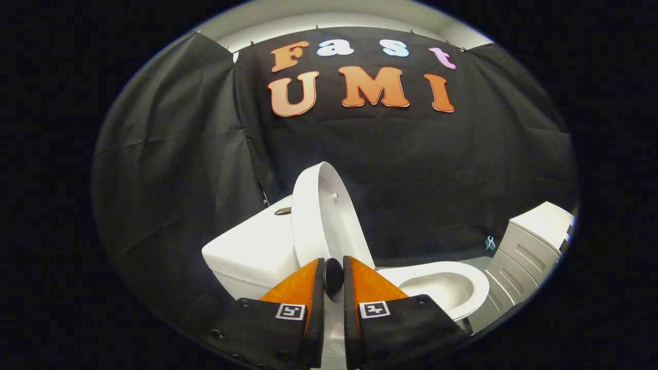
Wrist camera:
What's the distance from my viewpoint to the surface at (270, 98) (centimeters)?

about 84.1cm

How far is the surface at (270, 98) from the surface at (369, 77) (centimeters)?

about 60.9cm

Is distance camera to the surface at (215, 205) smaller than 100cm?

yes

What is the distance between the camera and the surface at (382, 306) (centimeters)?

about 7.0cm

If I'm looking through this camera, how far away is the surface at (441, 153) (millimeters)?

about 778mm

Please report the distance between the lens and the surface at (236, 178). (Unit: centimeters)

about 87.8cm

